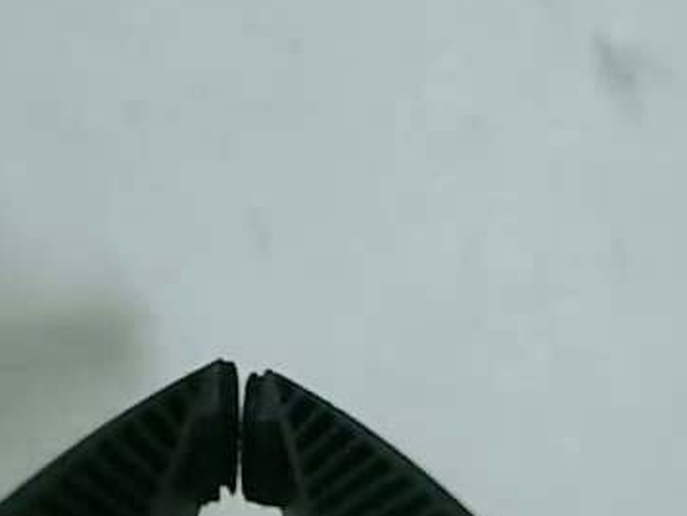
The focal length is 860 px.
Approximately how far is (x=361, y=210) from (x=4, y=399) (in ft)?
0.224

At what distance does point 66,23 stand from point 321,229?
0.175ft

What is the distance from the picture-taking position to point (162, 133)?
141 mm

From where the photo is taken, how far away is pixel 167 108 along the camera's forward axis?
0.460 ft

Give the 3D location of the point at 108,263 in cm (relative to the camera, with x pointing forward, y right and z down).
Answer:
(14.0, -3.9, 0.1)

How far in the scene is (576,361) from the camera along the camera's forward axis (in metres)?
0.172

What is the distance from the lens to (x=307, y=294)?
0.501ft

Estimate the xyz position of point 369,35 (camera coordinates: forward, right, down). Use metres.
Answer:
(0.150, 0.004, -0.038)

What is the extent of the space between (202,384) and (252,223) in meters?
0.034

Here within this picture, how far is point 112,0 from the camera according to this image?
136 millimetres

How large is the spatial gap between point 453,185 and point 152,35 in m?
0.059

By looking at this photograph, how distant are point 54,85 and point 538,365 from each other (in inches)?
4.01

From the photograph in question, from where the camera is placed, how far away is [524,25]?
15.9 cm

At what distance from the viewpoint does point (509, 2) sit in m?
0.157

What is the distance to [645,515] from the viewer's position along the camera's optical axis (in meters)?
0.182

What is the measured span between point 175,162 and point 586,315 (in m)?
0.085

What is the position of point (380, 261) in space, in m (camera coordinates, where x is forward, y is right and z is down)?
(0.156, 0.007, 0.001)

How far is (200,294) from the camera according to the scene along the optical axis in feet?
0.479
